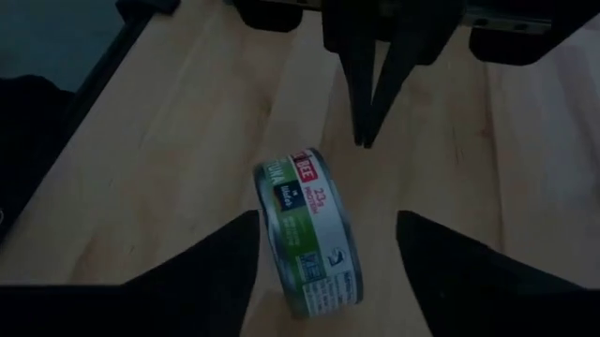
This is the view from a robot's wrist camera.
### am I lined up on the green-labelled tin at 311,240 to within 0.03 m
yes

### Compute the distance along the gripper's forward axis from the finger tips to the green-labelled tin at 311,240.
about 0.008 m

